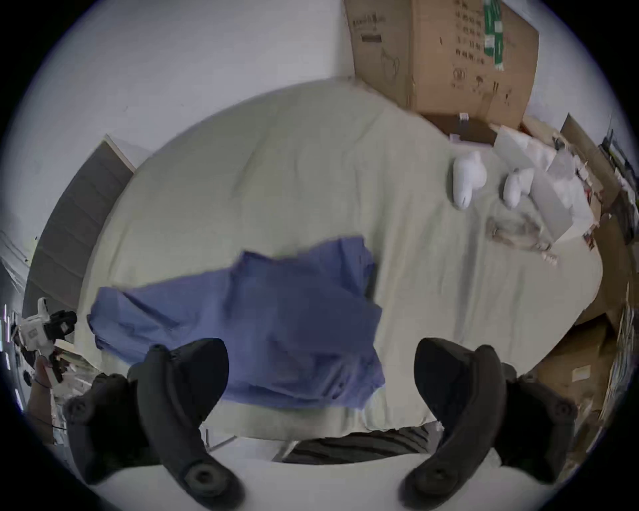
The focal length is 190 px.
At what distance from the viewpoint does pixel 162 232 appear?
32.3 cm

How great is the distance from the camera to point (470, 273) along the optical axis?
0.187 meters

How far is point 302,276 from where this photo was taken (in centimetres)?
21.5

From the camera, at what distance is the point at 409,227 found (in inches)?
9.04

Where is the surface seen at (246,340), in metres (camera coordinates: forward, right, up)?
(0.197, -0.086, -0.100)

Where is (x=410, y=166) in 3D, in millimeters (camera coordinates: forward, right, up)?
(280, 158, 155)

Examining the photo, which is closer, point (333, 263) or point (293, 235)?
point (333, 263)

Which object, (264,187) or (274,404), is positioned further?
(264,187)

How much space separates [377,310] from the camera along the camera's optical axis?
18.7 cm

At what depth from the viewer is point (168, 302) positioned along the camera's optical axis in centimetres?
23.7

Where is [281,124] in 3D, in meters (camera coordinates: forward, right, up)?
(0.425, -0.103, 0.355)

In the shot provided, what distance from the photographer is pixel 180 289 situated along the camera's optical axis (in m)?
0.242

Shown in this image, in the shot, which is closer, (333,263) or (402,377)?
(402,377)

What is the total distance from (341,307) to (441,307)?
0.115 m

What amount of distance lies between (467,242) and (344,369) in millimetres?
223

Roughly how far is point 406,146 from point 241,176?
0.335 m

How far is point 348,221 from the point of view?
0.248 meters

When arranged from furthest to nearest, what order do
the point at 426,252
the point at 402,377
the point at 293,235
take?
the point at 293,235, the point at 426,252, the point at 402,377

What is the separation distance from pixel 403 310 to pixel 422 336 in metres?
0.036

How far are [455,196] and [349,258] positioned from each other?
0.656 ft

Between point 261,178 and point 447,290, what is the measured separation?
13.57 inches

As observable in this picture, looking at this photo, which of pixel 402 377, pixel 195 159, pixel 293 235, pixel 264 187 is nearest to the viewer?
pixel 402 377

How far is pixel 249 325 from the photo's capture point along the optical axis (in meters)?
0.203
